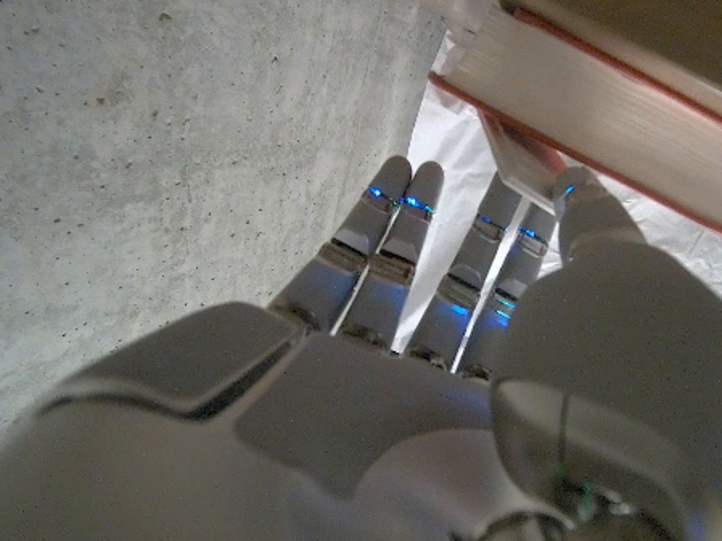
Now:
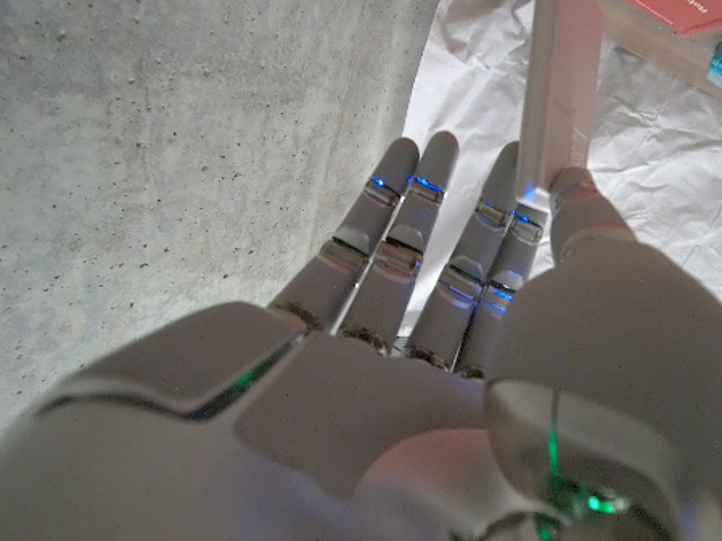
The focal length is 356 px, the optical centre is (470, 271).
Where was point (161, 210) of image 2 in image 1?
[198, 274]
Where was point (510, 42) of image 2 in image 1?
hidden
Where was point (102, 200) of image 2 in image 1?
[154, 275]
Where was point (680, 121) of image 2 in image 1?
hidden
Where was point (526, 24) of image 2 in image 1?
hidden
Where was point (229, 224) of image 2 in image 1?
[252, 275]
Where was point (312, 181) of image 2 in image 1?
[323, 225]
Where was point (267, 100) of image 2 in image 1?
[284, 170]
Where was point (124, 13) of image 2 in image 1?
[173, 135]
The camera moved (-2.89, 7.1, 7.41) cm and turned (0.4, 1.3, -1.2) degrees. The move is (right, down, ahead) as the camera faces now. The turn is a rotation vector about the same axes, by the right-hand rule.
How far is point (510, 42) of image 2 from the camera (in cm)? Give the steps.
Match in image 1: hidden, so can't triangulate
Estimated depth: about 73.7 cm
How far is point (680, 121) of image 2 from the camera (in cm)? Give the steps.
Match in image 1: hidden, so can't triangulate
Estimated depth: about 69.2 cm
